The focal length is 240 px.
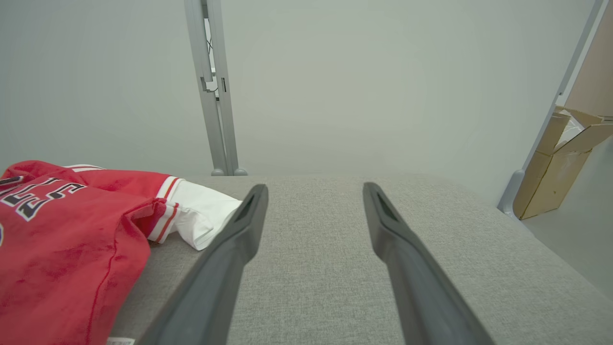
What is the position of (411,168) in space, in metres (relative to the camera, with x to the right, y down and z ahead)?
(0.335, -0.009, 0.756)

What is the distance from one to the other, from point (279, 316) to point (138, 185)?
0.229 meters

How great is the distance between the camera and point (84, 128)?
636 mm

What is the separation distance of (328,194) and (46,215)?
31.4 cm

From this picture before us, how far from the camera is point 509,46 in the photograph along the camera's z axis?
609 mm

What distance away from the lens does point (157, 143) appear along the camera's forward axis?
66.9cm

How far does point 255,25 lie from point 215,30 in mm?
97

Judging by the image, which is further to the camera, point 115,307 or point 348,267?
point 348,267

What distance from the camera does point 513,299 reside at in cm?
22.1

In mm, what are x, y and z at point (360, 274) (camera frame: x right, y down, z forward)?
(55, 103, 237)

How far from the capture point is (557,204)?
39.72 inches

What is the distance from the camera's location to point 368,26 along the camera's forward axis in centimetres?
57.3

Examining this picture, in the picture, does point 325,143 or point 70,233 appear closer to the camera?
point 70,233

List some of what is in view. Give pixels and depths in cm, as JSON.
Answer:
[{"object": "cardboard box", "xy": [556, 162], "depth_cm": 80.4}, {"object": "jersey", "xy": [72, 230], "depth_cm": 17.8}]

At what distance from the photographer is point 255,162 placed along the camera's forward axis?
2.352 ft

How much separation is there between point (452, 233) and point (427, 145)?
490 mm

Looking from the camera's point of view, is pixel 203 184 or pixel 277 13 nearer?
pixel 203 184

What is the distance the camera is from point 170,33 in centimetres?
55.2
